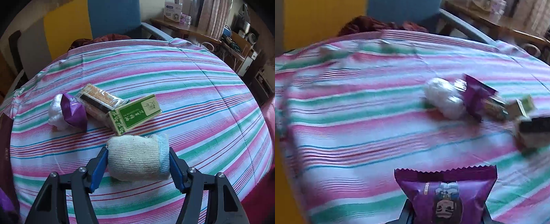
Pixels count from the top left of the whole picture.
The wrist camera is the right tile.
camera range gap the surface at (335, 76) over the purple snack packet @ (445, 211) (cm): 25.5
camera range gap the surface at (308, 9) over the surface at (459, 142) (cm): 46.2
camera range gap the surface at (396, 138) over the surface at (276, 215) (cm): 10.3
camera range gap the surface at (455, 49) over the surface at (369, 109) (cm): 23.6
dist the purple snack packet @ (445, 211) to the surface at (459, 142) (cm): 18.6
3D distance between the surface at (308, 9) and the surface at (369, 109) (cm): 74.9
